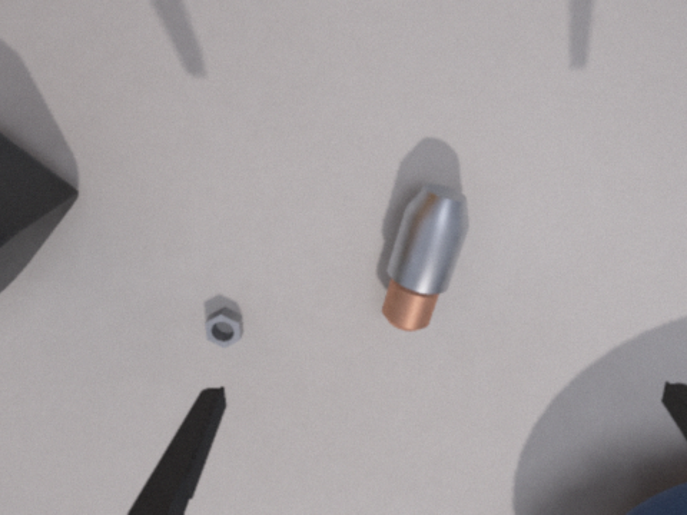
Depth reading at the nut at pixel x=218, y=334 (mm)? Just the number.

184

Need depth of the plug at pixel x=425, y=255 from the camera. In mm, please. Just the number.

155

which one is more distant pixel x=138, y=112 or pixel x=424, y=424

pixel x=424, y=424

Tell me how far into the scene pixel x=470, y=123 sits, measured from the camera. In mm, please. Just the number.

158

